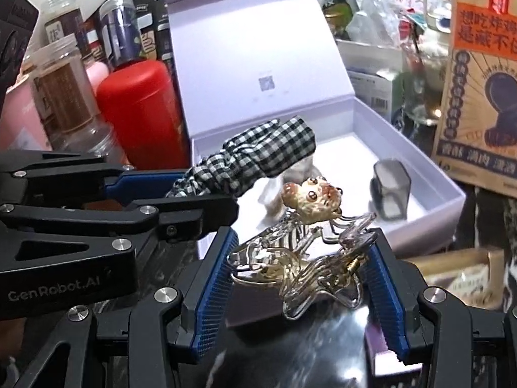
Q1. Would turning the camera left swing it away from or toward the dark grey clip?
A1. away from

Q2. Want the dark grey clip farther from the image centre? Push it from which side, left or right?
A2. left

